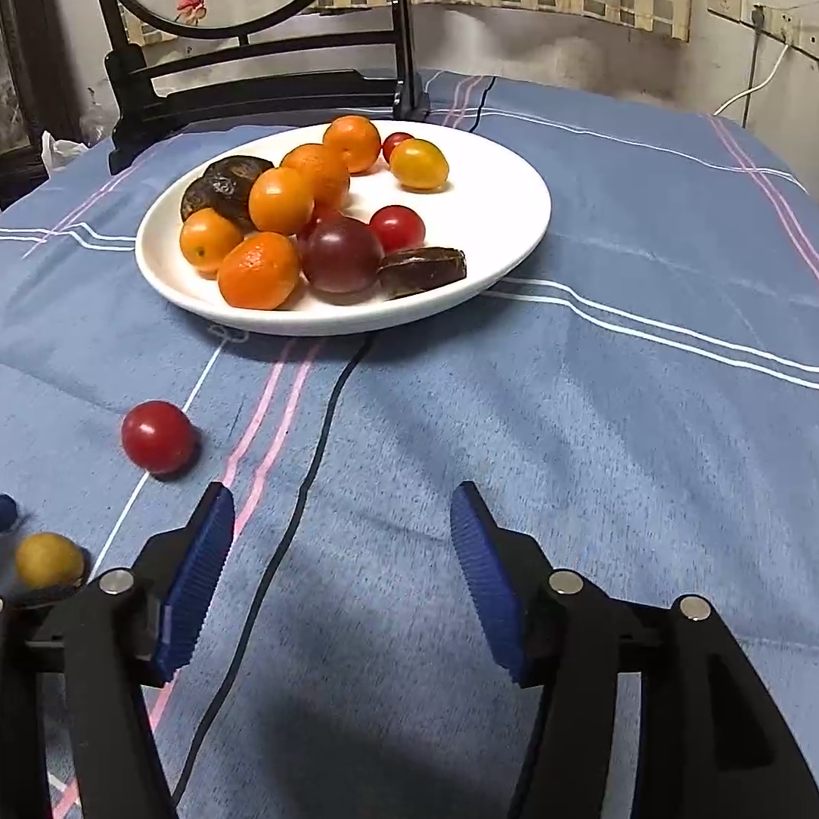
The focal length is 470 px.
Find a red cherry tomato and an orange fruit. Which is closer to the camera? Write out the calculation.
Red cherry tomato: pixel (158, 433), depth ≈ 17.1 cm
Orange fruit: pixel (259, 273), depth ≈ 21.0 cm
Depths: 17.1 < 21.0
Answer: red cherry tomato
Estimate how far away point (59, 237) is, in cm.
34.7
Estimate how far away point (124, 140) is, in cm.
46.8
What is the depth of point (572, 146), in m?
0.364
